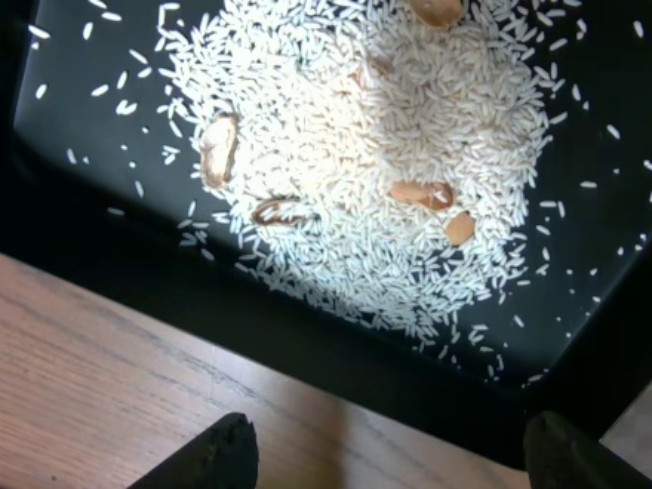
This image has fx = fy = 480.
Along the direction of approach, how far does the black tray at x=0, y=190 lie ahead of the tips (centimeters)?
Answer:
The black tray at x=0, y=190 is 10.4 centimeters ahead.
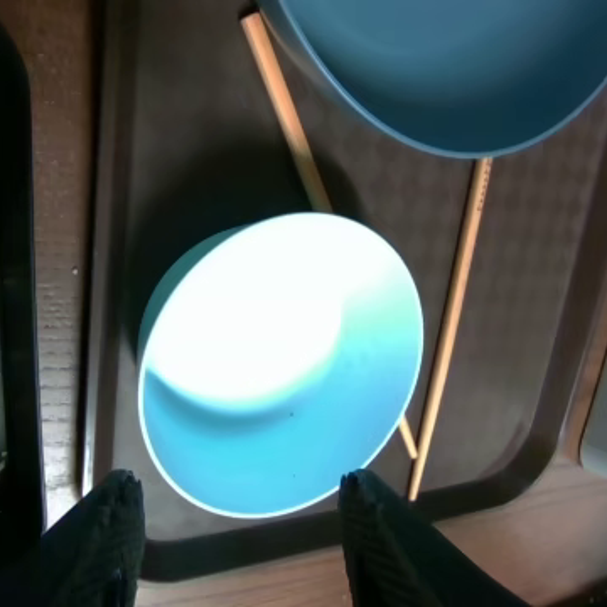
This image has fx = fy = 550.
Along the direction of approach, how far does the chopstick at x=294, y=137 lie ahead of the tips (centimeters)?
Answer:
The chopstick at x=294, y=137 is 16.2 centimeters ahead.
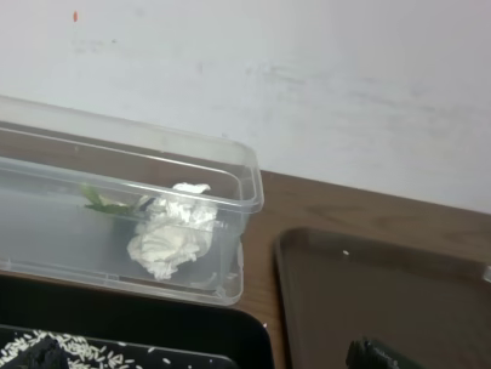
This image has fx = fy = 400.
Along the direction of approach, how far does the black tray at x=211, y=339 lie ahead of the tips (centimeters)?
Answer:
The black tray at x=211, y=339 is 15.4 centimeters ahead.
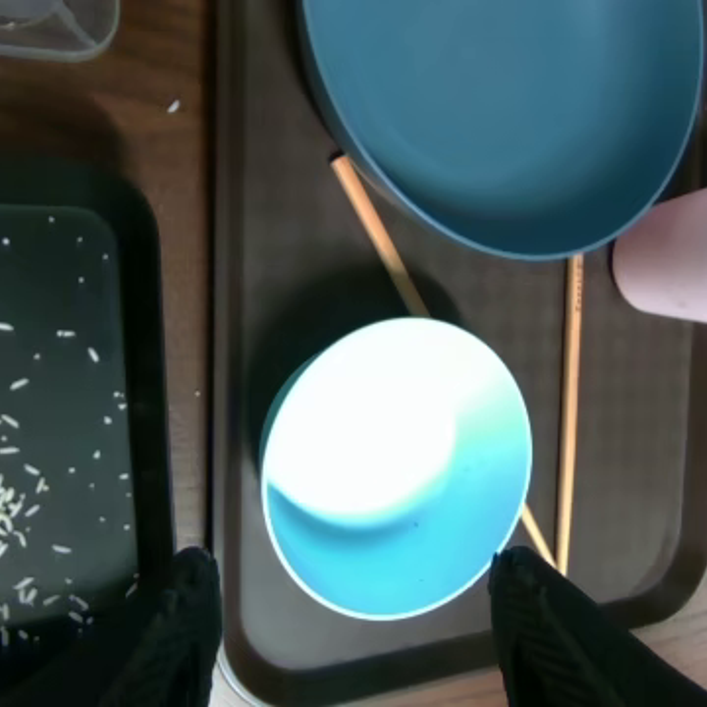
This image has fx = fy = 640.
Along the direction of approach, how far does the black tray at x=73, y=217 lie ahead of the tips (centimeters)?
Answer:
The black tray at x=73, y=217 is 16.8 centimeters ahead.
